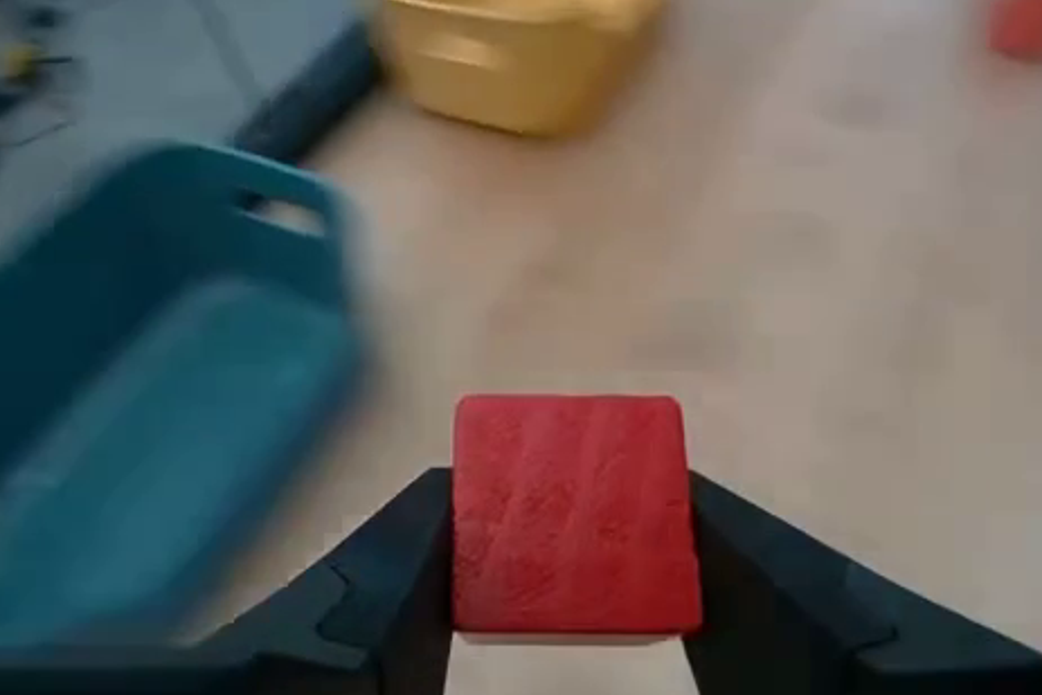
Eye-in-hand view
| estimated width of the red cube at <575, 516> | 0.030 metres |
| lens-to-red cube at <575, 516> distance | 0.089 metres |
